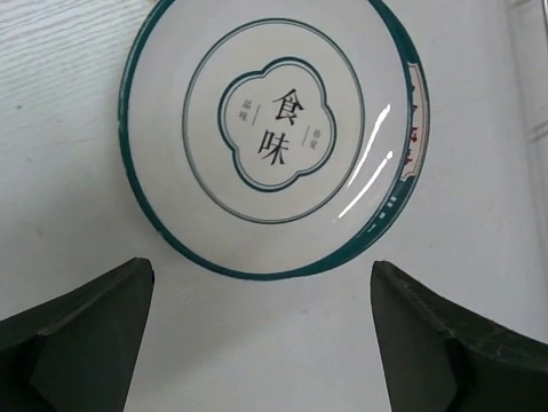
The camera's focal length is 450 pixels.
Operator: Could you estimate how far point x=0, y=212 is from the camera? A rough figure will do.
Robot: roughly 23 cm
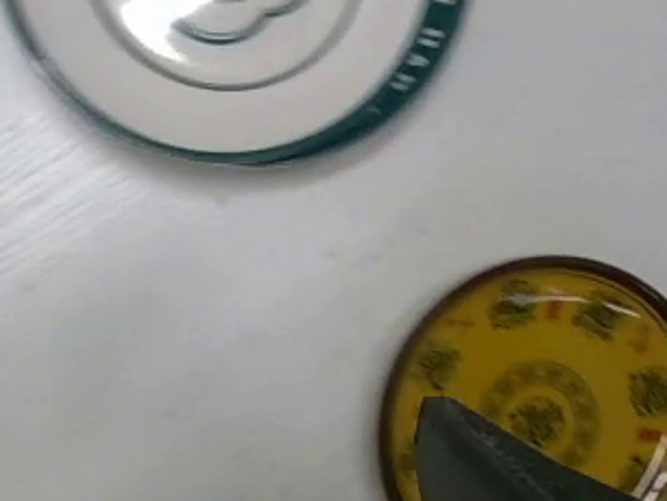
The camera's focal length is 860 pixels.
Operator: Could you estimate how far point x=136, y=131 is from the camera? A rough figure will do.
Robot: roughly 34 cm
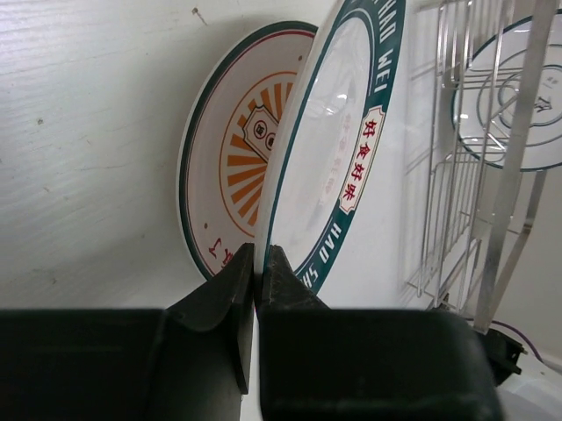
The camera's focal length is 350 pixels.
Operator: Could you estimate how far point x=498, y=110 is from the camera? A rough figure will do.
Robot: roughly 43 cm
